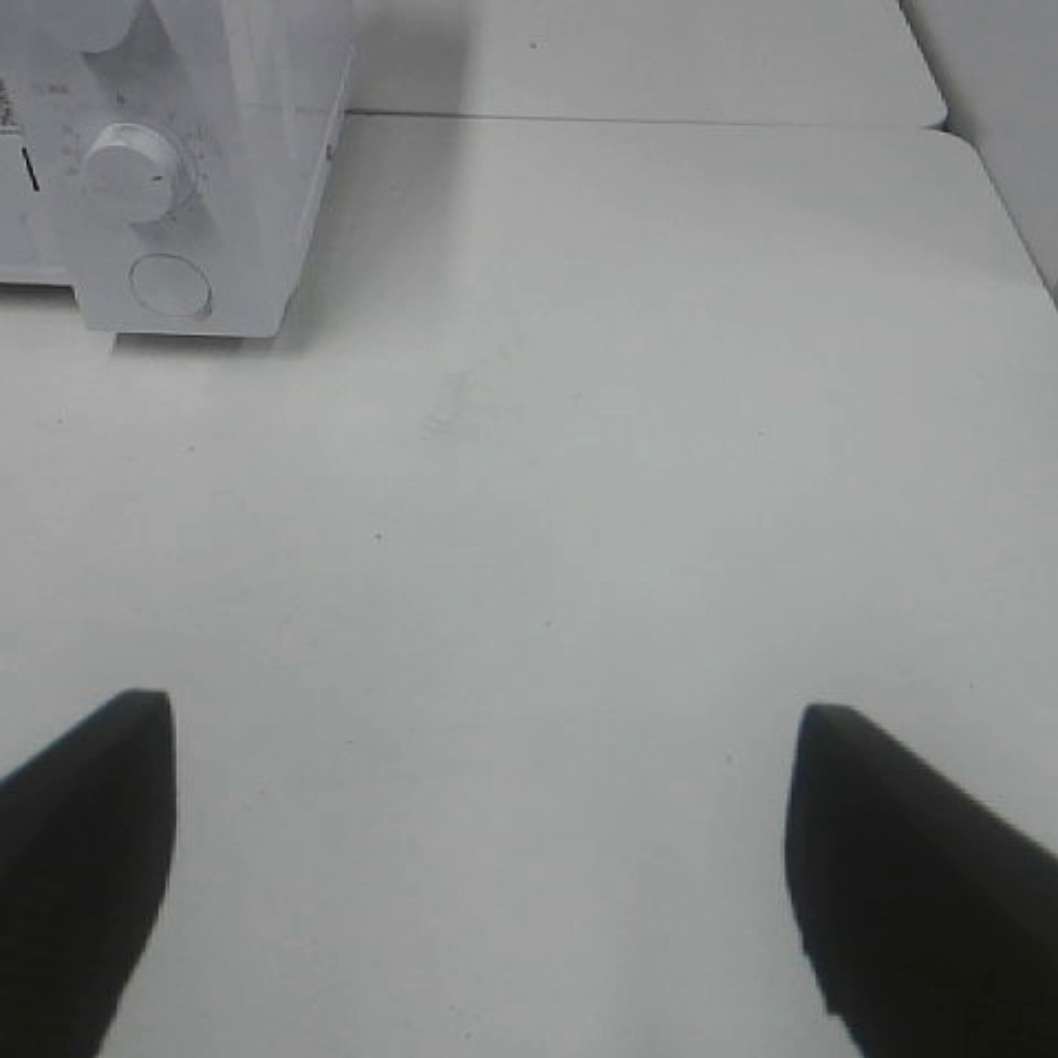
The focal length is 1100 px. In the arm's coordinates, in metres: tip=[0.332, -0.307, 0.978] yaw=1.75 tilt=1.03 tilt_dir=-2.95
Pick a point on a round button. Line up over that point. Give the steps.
Round button: pixel (133, 166)
Spot straight below the gripper: below the picture
Gap right in the picture ≈ -0.142 m
Gap up in the picture ≈ 0.328 m
Picture right, in the arm's axes = (cos(yaw), sin(yaw)) = (cos(1.75), sin(1.75)) = (-0.178, 0.984)
Picture up, in the arm's axes = (-sin(yaw), cos(yaw)) = (-0.984, -0.178)
Move = gap right · picture right + gap up · picture up = -0.142 · (-0.178, 0.984) + 0.328 · (-0.984, -0.178) = (-0.297, -0.198) m
New position = tip + move = (0.332, -0.307) + (-0.297, -0.198) = (0.035, -0.505) m
Length of the move = √((-0.297)² + (-0.198)²) = 0.357 m
Lined up before moving (within 0.02 m)? 0.357 ≥ 0.02, so no
